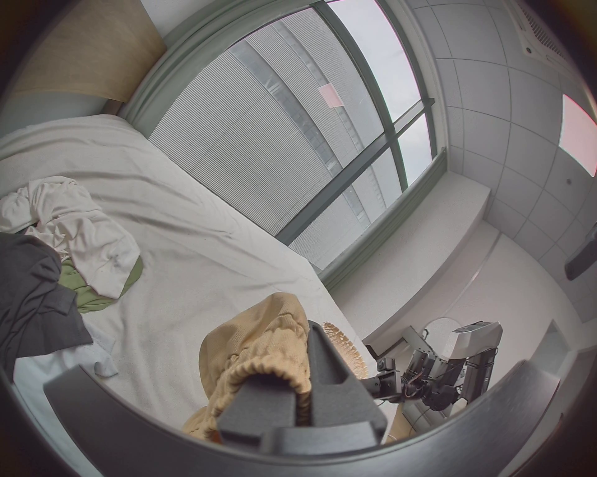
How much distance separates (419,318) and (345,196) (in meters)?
2.047

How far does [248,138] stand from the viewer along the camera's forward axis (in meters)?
0.994

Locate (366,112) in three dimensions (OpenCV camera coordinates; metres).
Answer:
(0.649, -1.188, 1.212)

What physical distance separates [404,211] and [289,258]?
169.5 cm

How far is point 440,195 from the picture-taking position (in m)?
1.817

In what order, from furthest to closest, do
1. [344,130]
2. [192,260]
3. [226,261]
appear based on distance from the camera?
1. [344,130]
2. [226,261]
3. [192,260]

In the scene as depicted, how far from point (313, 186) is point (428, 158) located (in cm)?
192.3

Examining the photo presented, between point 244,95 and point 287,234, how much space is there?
3.847 ft

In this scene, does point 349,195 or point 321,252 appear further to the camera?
point 321,252

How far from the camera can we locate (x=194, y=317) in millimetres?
289

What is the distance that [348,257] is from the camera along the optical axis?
73.81 inches

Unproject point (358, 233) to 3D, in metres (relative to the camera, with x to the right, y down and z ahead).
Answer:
(0.732, -0.065, 1.887)

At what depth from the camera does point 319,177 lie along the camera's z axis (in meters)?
1.417

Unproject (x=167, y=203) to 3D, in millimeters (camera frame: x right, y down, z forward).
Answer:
(-467, -124, 474)

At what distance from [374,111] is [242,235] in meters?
1.662

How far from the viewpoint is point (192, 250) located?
0.435 metres

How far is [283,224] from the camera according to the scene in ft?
5.014

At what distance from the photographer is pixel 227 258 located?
567mm

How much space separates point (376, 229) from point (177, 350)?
6.553 ft

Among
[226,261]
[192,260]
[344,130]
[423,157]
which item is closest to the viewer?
[192,260]

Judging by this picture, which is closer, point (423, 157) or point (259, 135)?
point (259, 135)

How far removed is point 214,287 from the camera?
1.331ft
